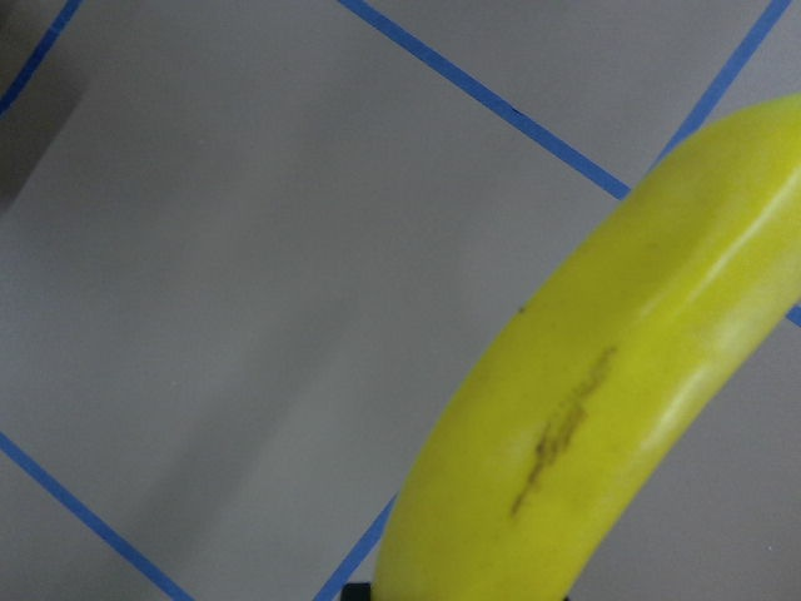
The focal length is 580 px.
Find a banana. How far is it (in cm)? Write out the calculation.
Pixel: (596, 376)
Edge pixels: (529, 302), (687, 426)
Span in pixels = sqrt((687 - 529)^2 + (426 - 302)^2) = 201 px
Actual span: about 3.6 cm
Distance = focal length * actual span / span in pixels = 580 * 3.6 / 201 = 10.4 cm
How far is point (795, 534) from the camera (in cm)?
35.3
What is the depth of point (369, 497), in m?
0.385
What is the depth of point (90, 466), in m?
0.410
